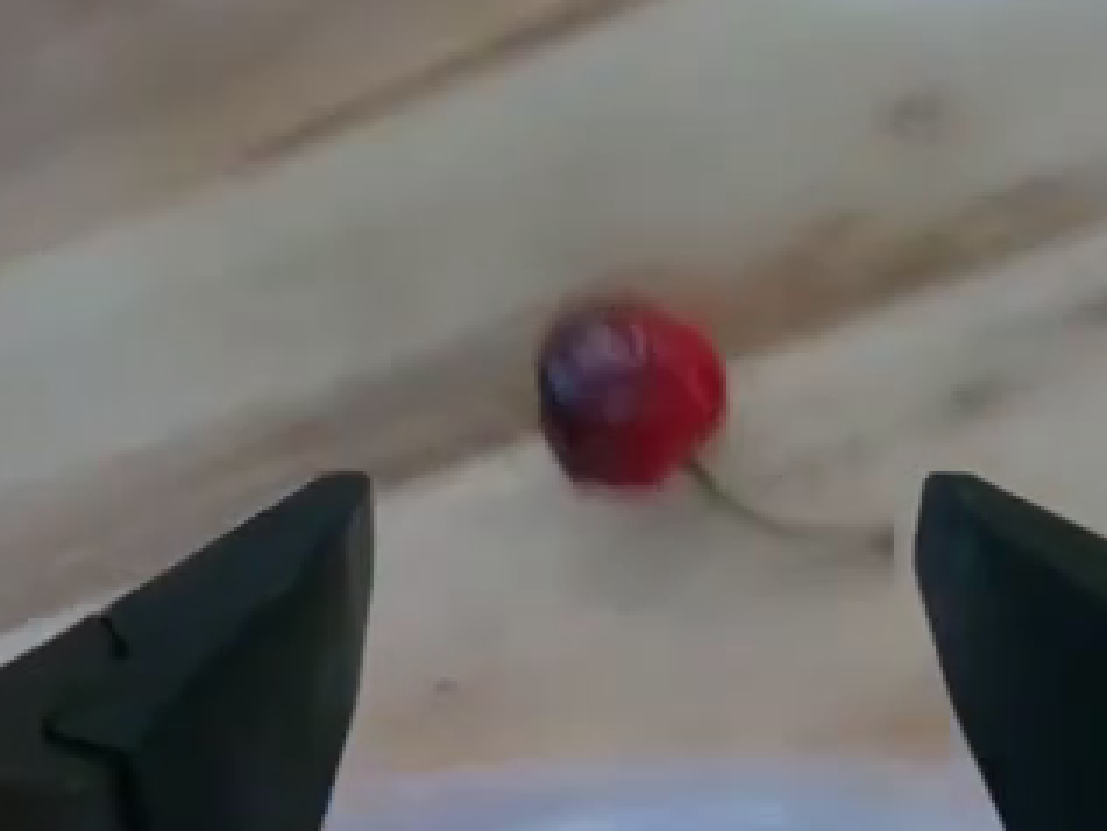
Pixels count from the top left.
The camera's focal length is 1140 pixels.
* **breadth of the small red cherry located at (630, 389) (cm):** 2.1
